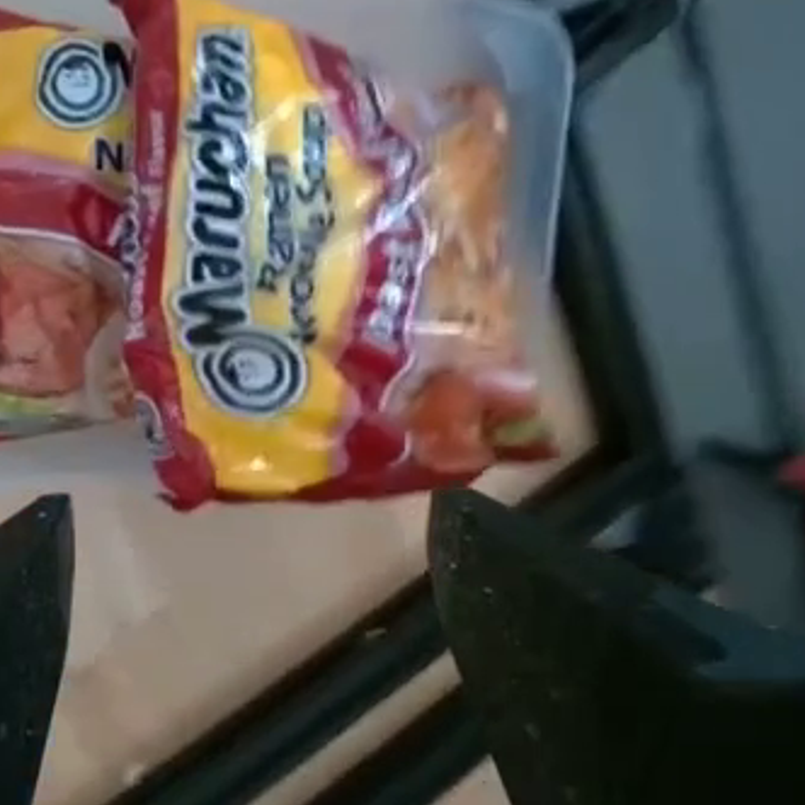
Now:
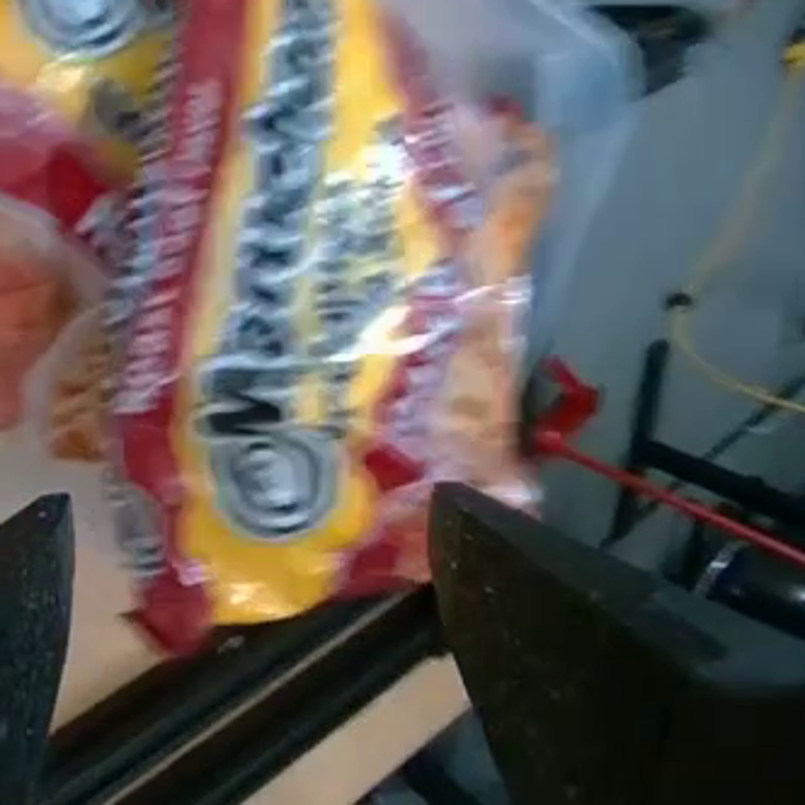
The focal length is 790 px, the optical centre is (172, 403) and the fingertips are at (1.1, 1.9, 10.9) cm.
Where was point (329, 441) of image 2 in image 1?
[301, 343]
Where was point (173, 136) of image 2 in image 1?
[138, 154]
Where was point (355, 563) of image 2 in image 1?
[349, 440]
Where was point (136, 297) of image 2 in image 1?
[132, 268]
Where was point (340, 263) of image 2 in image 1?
[286, 210]
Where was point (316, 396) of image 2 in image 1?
[280, 310]
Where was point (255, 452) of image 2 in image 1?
[235, 354]
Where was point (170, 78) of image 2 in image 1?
[134, 118]
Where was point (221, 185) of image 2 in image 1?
[173, 173]
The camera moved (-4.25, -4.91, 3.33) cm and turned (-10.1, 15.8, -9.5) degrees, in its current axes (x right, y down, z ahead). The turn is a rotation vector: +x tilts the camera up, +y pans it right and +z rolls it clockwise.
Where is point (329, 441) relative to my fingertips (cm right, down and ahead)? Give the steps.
Same point in image 1: (301, 343)
Lens distortion: small
Without the rotation = (301, 343) rotated by (10.1, -15.8, 9.5) degrees = (103, 205)
Disparity in y = 205 - 441 = -236 px
Pixels from centre = 205 - 403 = -198 px
Depth = (focal length * move down - pixels from centre * move ahead) / disparity = (790 * (-4.91) - (-198) * 3.33) / (-236) = (-3878.9 - (-659.34)) / (-236) = -3219.56 / (-236) = 13.6 cm
Right of the camera = (x - centre x) * depth / focal length = (329 - 172) * 13.6 / 790 = 2.7 cm
Down from the camera = (y - centre y) * depth / focal length = (441 - 403) * 13.6 / 790 = 0.7 cm
Offset = (right, down, depth) - fingertips = (2.7, 0.7, 13.6) - (1.1, 1.9, 10.9) = (1.6, -1.2, 2.7) cm
Is that point where the fingertips would close? no
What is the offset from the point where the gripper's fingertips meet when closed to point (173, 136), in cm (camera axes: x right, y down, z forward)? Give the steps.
Same point in image 1: (138, 154)
Lens distortion: small
Without the rotation = (138, 154) rotated by (10.1, -15.8, 9.5) degrees = (-39, -48)
Disparity in x = -39 - 173 = -212 px
Pixels from centre = -39 - 172 = -211 px
Depth = (focal length * move right - pixels from centre * move ahead) / disparity = (790 * (-4.25) - (-211) * 3.33) / (-212) = (-3357.5 - (-702.63)) / (-212) = -2654.87 / (-212) = 12.5 cm
Right of the camera = (x - centre x) * depth / focal length = (173 - 172) * 12.5 / 790 = 0.0 cm
Down from the camera = (y - centre y) * depth / focal length = (136 - 403) * 12.5 / 790 = -4.2 cm
Offset = (right, down, depth) - fingertips = (0.0, -4.2, 12.5) - (1.1, 1.9, 10.9) = (-1.1, -6.1, 1.6) cm
Is that point where the fingertips would close? no
